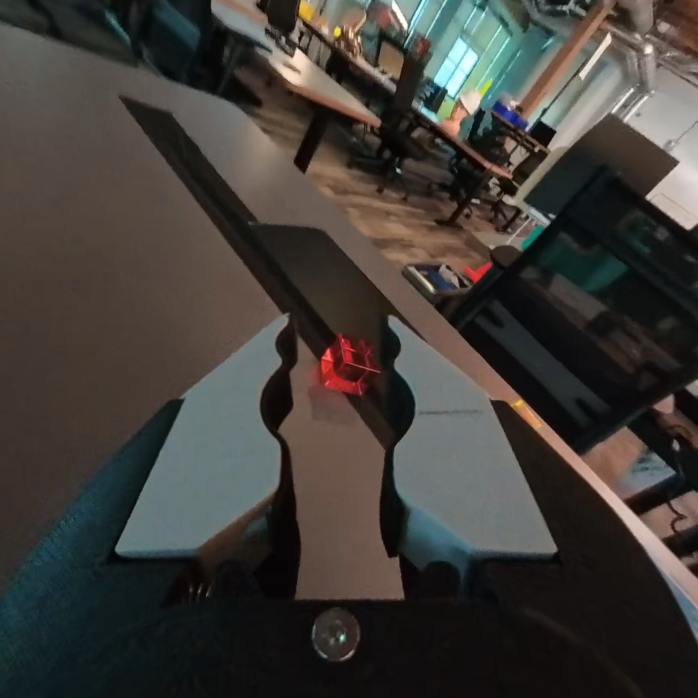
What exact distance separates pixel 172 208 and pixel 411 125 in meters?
4.277

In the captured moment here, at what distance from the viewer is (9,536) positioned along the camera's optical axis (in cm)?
11.9

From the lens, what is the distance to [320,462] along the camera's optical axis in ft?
0.651

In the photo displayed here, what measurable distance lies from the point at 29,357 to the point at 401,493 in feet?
0.540

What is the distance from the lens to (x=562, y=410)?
42.33 inches

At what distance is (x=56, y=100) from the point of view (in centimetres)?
30.6

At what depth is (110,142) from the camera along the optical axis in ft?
1.003

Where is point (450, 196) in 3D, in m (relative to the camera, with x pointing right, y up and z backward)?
(1.275, 1.876, -5.052)

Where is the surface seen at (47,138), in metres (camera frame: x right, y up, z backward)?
(-0.200, 0.139, -0.267)

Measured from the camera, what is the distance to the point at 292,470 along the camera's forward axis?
186mm

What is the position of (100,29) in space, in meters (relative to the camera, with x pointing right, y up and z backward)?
(-1.833, 2.354, -2.992)

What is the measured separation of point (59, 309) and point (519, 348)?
110.5 cm

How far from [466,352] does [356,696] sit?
1.137 ft

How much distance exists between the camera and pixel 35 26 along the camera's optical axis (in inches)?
96.29

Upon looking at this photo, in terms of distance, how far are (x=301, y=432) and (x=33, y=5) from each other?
3.637m

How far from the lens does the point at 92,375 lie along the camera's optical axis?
0.168m

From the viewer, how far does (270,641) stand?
0.049 m

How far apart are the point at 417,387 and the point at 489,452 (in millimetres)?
24
